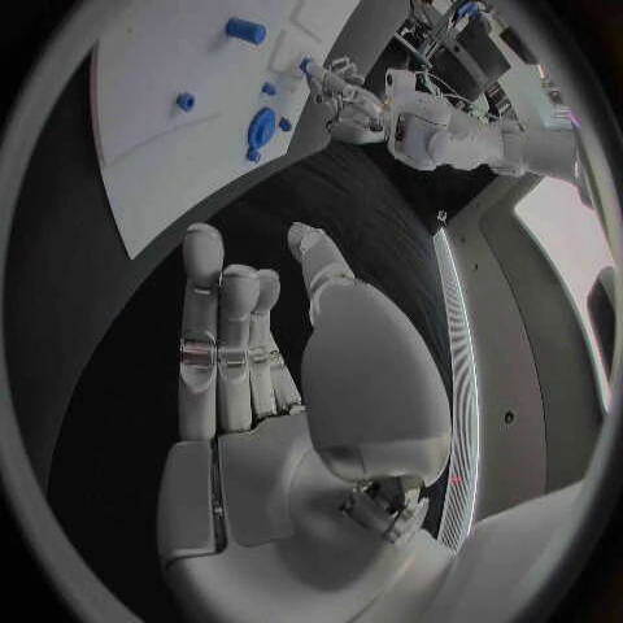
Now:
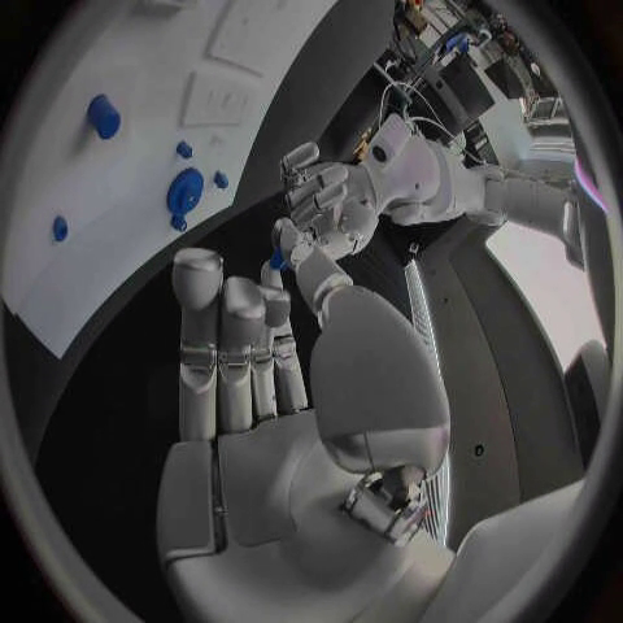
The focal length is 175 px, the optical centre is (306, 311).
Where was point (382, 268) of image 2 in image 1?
[411, 234]
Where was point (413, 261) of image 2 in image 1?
[441, 229]
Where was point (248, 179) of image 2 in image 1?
[299, 133]
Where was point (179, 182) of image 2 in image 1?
[260, 117]
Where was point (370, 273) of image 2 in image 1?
[401, 239]
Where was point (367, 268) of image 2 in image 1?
[398, 233]
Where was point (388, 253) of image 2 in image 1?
[416, 222]
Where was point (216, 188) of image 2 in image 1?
[281, 132]
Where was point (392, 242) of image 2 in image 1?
[419, 210]
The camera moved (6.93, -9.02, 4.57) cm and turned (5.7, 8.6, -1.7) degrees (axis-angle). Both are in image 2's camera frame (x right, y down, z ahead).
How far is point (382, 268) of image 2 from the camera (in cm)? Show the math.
Same point in image 1: (411, 234)
Lens distortion: too large to triangulate
Depth ≈ 205.2 cm
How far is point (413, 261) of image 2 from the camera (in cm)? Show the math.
Same point in image 1: (441, 229)
Lens distortion: too large to triangulate
Depth ≈ 269.3 cm
